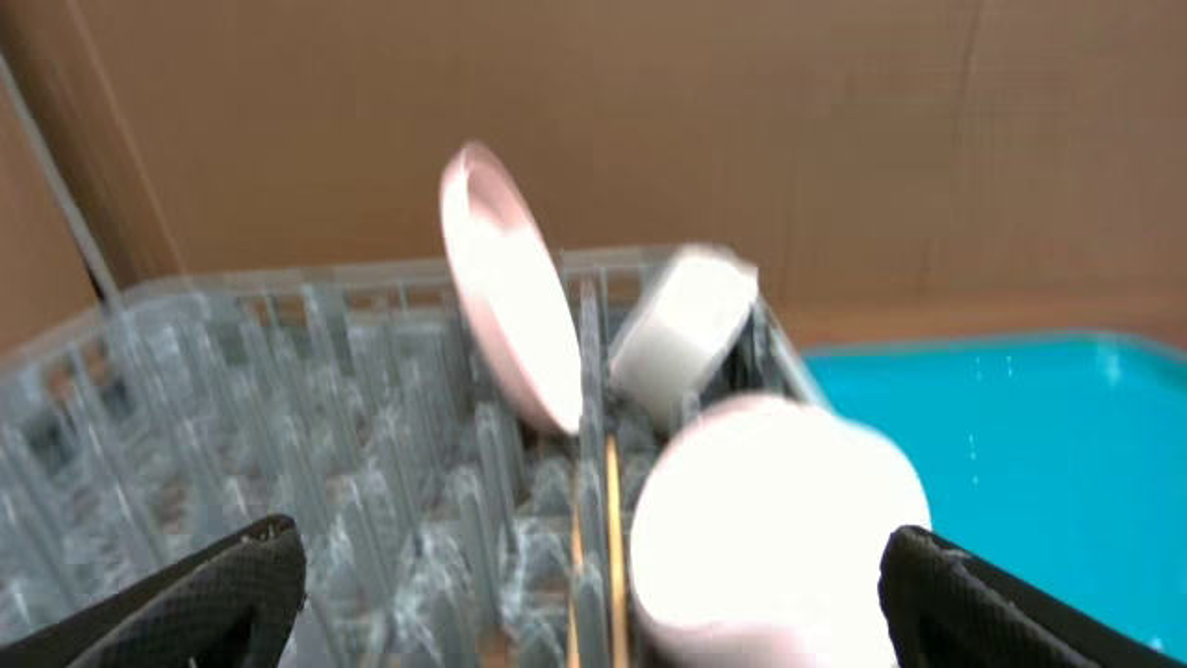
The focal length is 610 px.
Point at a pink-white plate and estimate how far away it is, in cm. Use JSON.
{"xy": [501, 260], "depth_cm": 42.9}
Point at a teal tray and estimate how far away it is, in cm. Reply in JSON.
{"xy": [1035, 420], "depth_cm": 40.7}
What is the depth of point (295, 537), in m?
0.095
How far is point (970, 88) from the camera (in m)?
0.531
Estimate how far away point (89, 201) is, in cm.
59.0
